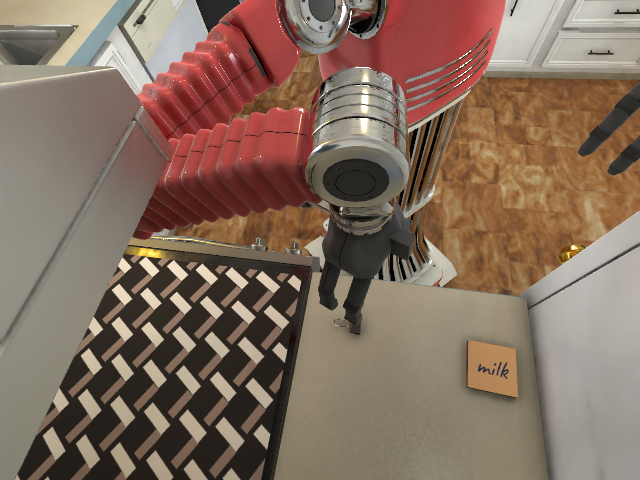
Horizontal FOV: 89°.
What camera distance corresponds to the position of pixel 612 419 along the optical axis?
1.211 ft

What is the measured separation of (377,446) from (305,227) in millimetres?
1333

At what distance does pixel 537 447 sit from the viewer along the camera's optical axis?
48.9cm

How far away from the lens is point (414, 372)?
55.3 centimetres

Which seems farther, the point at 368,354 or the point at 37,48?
the point at 37,48

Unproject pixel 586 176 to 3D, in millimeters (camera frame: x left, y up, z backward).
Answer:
(-1443, 344, -1748)

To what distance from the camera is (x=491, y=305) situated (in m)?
0.592

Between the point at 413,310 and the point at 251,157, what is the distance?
18.79 inches

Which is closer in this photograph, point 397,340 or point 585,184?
point 397,340

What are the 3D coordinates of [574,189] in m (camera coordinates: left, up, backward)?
(-1.355, 0.269, -1.719)

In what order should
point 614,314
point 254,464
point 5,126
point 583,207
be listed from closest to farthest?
point 5,126 < point 614,314 < point 254,464 < point 583,207

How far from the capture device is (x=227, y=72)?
0.382 metres

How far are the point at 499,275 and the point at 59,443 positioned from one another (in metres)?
1.647

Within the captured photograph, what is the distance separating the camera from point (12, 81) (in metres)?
0.104

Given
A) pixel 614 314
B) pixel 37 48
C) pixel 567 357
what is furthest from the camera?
pixel 37 48

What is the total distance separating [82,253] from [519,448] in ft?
2.034

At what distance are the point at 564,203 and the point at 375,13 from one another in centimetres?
174.0

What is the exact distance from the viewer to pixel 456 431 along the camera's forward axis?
0.508m

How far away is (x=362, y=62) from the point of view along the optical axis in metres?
0.530

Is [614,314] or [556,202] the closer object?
[614,314]

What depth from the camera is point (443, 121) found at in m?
0.717

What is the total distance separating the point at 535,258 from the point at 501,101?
1.101m

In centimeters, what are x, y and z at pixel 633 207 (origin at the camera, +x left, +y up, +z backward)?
(-159.1, 16.5, -163.8)
